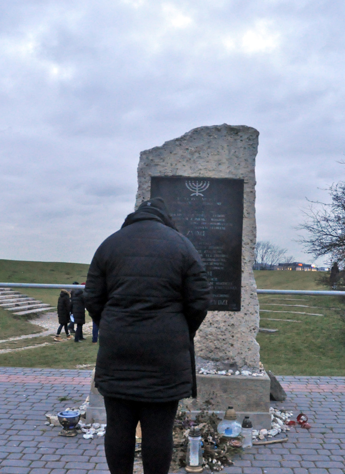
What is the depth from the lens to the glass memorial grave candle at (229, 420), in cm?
442.6
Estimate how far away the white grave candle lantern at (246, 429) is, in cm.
436.3
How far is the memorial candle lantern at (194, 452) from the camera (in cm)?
387.5
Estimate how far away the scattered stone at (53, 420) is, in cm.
487.1
